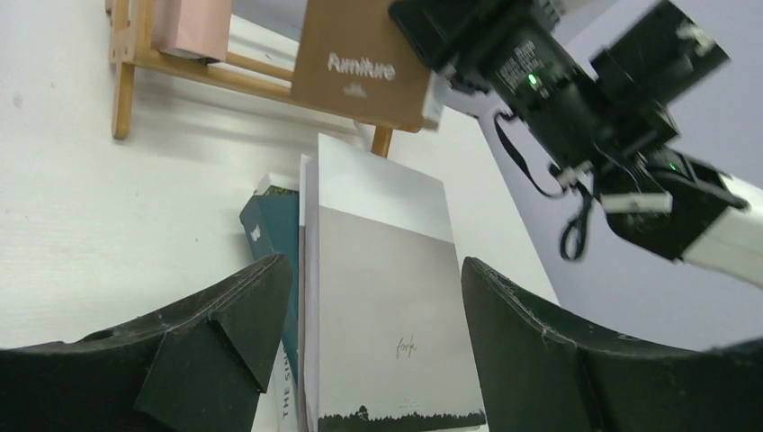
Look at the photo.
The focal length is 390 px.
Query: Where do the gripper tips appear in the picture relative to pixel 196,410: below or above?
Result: Above.
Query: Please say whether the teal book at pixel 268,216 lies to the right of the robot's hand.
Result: No.
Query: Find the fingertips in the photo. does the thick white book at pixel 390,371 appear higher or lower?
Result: Lower.
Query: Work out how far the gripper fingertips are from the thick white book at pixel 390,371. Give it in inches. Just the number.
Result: 7.7
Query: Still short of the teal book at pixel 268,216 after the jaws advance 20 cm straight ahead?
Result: No.
